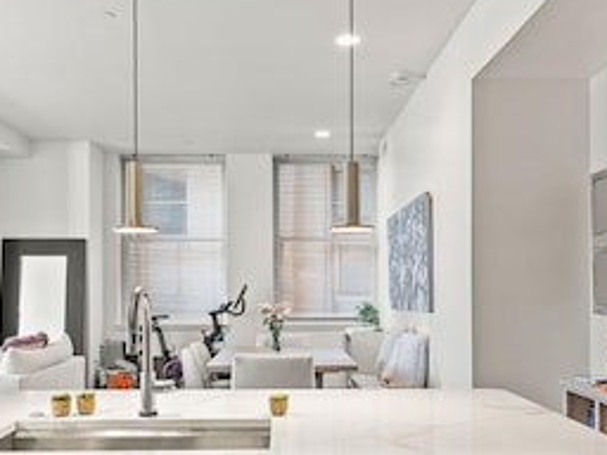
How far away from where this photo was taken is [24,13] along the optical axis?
4.47 meters

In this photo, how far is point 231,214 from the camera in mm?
8808

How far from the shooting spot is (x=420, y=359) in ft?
18.9

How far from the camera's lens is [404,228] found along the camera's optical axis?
6.71 m

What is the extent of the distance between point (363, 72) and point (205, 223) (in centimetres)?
372

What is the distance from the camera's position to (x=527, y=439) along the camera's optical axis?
2063 millimetres

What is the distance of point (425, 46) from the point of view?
202 inches

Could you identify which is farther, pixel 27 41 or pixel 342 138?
pixel 342 138

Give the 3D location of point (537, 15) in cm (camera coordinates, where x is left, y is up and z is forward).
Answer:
(-99, 90, 359)

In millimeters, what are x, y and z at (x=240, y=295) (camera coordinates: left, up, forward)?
(683, -732, 8649)

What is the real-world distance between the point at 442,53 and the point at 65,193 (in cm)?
461

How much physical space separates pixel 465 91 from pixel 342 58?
3.25ft

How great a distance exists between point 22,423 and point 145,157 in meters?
6.86

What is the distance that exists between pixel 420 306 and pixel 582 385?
2025 mm

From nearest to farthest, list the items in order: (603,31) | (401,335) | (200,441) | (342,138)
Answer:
(200,441), (603,31), (401,335), (342,138)

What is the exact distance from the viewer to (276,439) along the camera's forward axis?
210 cm

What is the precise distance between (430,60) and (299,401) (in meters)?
3.36

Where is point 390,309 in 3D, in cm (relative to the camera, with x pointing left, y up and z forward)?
(-81, -79, 776)

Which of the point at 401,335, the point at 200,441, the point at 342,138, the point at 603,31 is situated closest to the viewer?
the point at 200,441

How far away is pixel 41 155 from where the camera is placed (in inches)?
329

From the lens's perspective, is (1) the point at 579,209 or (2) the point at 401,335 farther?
(2) the point at 401,335

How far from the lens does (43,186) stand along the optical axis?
8.34 metres
